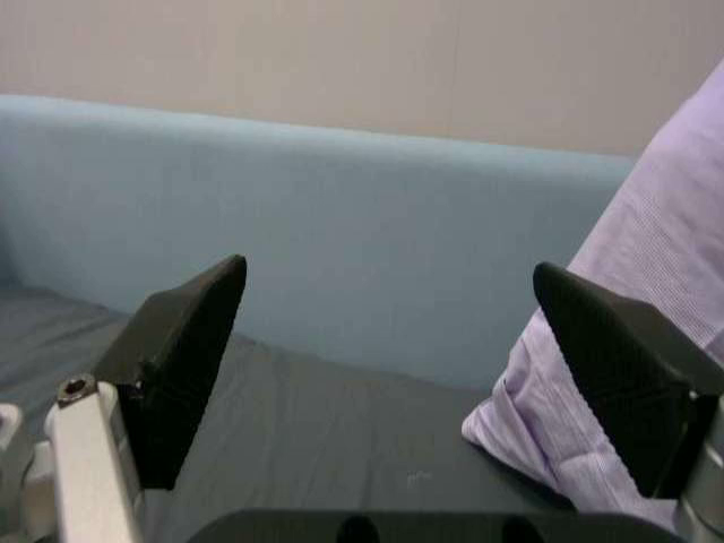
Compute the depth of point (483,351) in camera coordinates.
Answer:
approximately 761 millimeters
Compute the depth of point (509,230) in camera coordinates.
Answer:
approximately 716 millimeters
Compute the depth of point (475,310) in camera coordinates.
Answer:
approximately 751 millimeters
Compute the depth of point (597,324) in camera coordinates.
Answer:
approximately 97 millimeters
